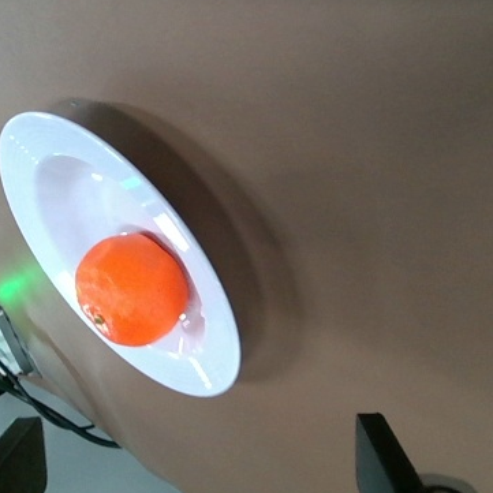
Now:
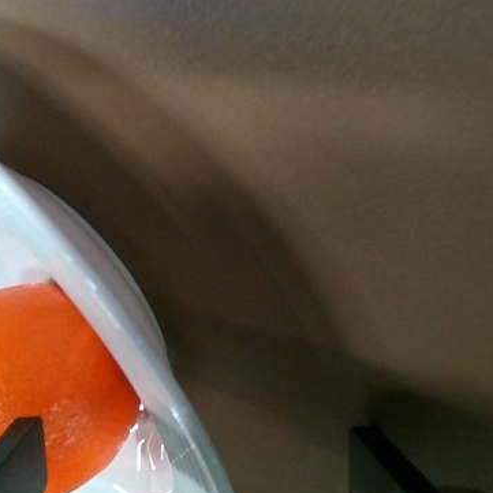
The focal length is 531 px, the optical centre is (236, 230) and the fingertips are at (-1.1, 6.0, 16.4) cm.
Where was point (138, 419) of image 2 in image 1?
[185, 311]
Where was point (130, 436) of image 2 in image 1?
[179, 321]
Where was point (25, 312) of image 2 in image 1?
[133, 246]
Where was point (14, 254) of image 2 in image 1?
[117, 218]
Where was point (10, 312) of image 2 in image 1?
[125, 245]
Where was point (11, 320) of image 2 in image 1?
[127, 249]
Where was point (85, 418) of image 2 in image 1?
[162, 302]
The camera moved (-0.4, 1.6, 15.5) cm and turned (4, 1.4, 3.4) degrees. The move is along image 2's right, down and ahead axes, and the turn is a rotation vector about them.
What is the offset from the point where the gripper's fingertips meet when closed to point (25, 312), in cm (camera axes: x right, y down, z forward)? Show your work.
In image 1: (133, 246)
Lens distortion: small
Without the rotation = (133, 246) rotated by (-4, -1.4, -3.4) degrees = (121, 290)
Parallax in x = 121 - 25 = 96 px
Pixels from centre = 121 - 236 = -115 px
Depth = (focal length * move right - pixels from centre * move ahead) / parallax = (531 * (-0.4) - (-115) * 15.5) / 96 = (-212.4 - (-1782.5)) / 96 = 1570.1 / 96 = 16.4 cm
Right of the camera = (x - centre x) * depth / focal length = (25 - 236) * 16.4 / 531 = -6.5 cm
Down from the camera = (y - centre y) * depth / focal length = (312 - 230) * 16.4 / 531 = 2.5 cm
Offset = (right, down, depth) - fingertips = (-6.5, 2.5, 16.4) - (-1.1, 6.0, 16.4) = (-5.4, -3.5, 0.0) cm
Between the fingers? no
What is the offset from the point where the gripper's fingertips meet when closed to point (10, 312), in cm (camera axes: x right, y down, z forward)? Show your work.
In image 1: (125, 245)
Lens distortion: small
Without the rotation = (125, 245) rotated by (-4, -1.4, -3.4) degrees = (113, 289)
Parallax in x = 113 - 10 = 103 px
Pixels from centre = 113 - 236 = -123 px
Depth = (focal length * move right - pixels from centre * move ahead) / parallax = (531 * (-0.4) - (-123) * 15.5) / 103 = (-212.4 - (-1906.5)) / 103 = 1694.1 / 103 = 16.4 cm
Right of the camera = (x - centre x) * depth / focal length = (10 - 236) * 16.4 / 531 = -7.0 cm
Down from the camera = (y - centre y) * depth / focal length = (312 - 230) * 16.4 / 531 = 2.5 cm
Offset = (right, down, depth) - fingertips = (-7.0, 2.5, 16.4) - (-1.1, 6.0, 16.4) = (-5.9, -3.5, 0.0) cm
Between the fingers? no
